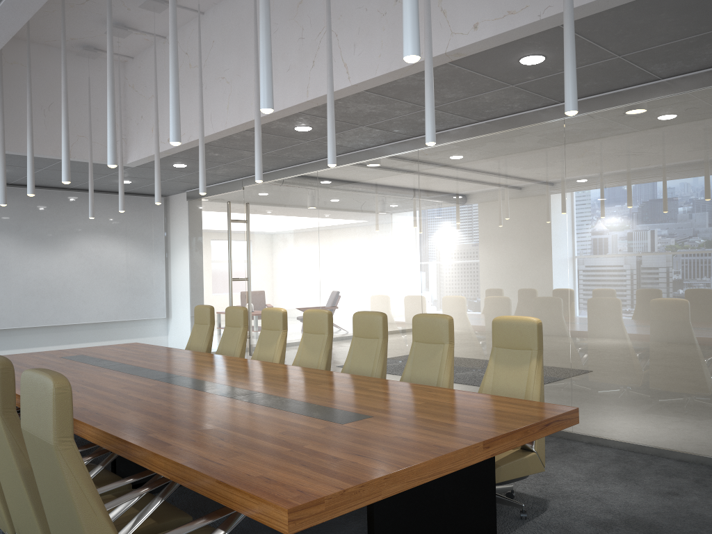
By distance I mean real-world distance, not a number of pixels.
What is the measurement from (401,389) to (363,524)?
0.99m

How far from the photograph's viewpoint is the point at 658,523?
4.26 metres

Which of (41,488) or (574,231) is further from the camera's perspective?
(574,231)

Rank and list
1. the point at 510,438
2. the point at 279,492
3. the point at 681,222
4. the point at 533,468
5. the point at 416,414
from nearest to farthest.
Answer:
the point at 279,492
the point at 510,438
the point at 416,414
the point at 533,468
the point at 681,222

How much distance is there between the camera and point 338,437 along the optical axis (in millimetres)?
3315

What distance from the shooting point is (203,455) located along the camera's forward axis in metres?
3.04

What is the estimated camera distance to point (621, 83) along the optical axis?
5.79 m

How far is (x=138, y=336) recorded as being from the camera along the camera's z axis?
12501mm

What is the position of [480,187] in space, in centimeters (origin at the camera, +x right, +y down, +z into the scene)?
(145, -93, 720)

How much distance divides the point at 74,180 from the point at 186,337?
3688 mm

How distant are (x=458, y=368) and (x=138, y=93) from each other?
588 cm

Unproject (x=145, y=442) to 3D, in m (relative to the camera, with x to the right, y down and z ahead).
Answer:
(-1.13, 0.94, 3.31)

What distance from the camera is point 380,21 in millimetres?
5336

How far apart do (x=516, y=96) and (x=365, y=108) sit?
1525 millimetres

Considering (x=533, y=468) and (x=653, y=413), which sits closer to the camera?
(x=533, y=468)

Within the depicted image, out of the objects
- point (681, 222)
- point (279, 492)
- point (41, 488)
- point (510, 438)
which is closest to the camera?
point (279, 492)

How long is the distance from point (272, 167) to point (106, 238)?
4.17 metres

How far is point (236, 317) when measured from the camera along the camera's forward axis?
25.3 feet

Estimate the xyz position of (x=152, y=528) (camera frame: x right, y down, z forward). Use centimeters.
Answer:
(-109, 140, 331)

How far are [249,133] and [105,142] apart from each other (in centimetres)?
279

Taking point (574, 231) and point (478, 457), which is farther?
point (574, 231)

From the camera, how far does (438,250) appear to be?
766 centimetres

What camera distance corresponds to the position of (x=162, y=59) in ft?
27.2
